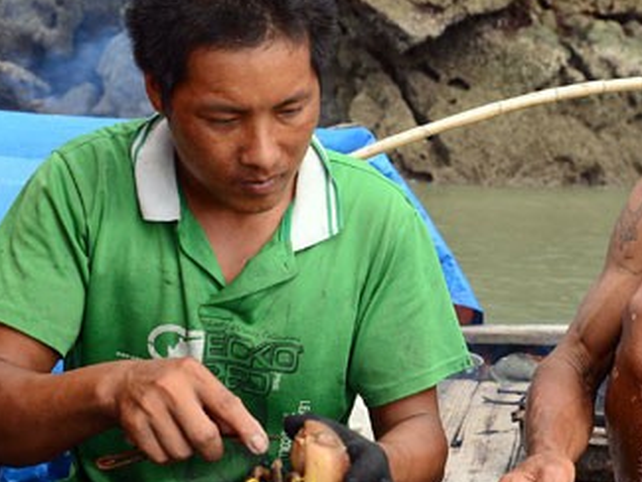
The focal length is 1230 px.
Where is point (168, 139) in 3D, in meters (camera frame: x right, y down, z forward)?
(-0.29, -0.19, 2.39)

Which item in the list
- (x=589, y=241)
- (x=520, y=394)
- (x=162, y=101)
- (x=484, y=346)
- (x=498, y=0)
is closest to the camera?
(x=162, y=101)

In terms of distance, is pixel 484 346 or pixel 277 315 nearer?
pixel 277 315

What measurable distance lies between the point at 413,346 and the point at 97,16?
19.8 meters

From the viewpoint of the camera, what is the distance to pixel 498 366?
16.4 ft

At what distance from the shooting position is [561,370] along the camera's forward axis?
103 inches

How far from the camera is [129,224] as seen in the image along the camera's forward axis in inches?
91.4

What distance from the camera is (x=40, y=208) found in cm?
231

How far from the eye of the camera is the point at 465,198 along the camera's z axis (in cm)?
1564

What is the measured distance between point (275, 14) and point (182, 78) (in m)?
0.19

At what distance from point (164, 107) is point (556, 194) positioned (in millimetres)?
14324

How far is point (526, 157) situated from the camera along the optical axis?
657 inches

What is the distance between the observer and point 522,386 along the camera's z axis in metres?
4.64

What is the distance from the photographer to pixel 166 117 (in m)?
2.28

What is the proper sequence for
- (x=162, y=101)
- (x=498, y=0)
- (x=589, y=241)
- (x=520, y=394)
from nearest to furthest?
(x=162, y=101) → (x=520, y=394) → (x=589, y=241) → (x=498, y=0)

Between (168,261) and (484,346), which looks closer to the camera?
(168,261)

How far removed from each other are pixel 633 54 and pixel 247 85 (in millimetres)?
15002

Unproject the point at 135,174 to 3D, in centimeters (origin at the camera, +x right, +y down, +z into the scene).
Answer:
(-35, -12, 235)

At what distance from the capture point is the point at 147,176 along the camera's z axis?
2.34 metres

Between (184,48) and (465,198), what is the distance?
44.8 feet

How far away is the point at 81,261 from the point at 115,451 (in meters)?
0.36

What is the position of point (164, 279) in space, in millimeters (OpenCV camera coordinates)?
(-287, 72, 2299)

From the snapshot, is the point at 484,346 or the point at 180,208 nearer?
the point at 180,208
